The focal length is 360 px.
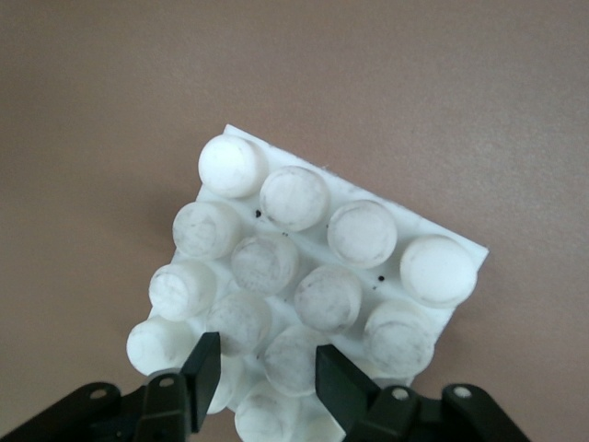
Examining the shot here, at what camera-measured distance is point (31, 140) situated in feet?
0.71

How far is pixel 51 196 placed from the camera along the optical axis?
0.698 ft

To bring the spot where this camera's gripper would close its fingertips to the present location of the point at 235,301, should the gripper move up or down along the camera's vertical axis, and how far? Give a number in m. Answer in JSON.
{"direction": "up", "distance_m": 0.025}

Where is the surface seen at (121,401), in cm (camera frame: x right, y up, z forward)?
(-5.6, -5.7, 11.3)

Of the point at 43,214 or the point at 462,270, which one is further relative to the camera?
the point at 43,214

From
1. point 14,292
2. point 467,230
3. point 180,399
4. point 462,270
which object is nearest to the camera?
point 180,399

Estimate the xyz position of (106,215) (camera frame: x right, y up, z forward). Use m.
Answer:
(-0.108, 0.004, 0.201)

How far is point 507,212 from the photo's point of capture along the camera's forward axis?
5.83 inches

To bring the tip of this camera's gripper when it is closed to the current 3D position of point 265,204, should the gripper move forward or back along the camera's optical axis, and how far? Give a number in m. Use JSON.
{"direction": "back", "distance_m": 0.020}

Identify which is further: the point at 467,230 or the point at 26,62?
the point at 26,62

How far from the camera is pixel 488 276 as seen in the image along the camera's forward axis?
0.497 ft

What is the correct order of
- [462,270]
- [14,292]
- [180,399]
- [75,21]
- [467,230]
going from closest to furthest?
1. [180,399]
2. [462,270]
3. [467,230]
4. [75,21]
5. [14,292]

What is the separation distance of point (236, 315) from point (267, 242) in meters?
0.04

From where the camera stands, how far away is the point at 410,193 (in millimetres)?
159

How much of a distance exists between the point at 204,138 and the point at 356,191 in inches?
3.36

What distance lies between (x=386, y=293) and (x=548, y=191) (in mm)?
78

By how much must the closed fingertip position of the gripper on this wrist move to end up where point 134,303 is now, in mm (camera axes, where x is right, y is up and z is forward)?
(-81, 14, 37)

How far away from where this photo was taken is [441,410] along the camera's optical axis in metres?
0.10

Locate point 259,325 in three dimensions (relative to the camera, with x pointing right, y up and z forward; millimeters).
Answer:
(-16, -45, 154)

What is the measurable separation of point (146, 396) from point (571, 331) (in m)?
0.16

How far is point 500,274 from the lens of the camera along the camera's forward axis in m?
0.15

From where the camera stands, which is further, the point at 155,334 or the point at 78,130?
the point at 78,130

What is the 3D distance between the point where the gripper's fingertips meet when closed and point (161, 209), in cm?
9.6

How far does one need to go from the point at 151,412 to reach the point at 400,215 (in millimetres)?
110

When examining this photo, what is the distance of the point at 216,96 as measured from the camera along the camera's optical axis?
0.587ft

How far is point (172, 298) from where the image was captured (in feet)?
0.52

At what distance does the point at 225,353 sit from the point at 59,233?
0.13 metres
